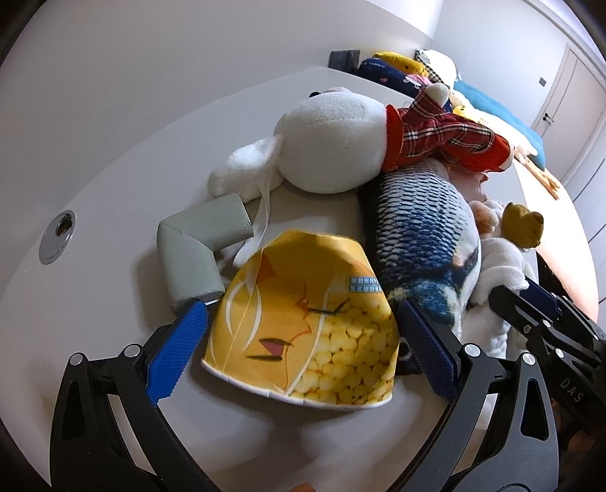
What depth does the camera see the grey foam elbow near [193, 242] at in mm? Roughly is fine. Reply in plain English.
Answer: The scene depth at the grey foam elbow near [193, 242] is 119 millimeters.
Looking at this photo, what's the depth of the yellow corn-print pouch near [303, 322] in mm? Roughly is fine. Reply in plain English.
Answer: The yellow corn-print pouch near [303, 322] has a depth from the camera of 102 millimeters.
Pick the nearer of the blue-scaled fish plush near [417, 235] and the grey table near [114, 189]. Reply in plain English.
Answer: From the camera's viewpoint, the closer of the blue-scaled fish plush near [417, 235] and the grey table near [114, 189] is the blue-scaled fish plush.
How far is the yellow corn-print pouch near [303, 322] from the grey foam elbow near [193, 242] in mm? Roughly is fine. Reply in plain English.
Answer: Going straight from the yellow corn-print pouch near [303, 322] to the grey foam elbow near [193, 242] covers 72 millimeters.
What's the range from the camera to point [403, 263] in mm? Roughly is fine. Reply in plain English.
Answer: Along the camera's viewing axis, point [403, 263] is 119 millimeters out.
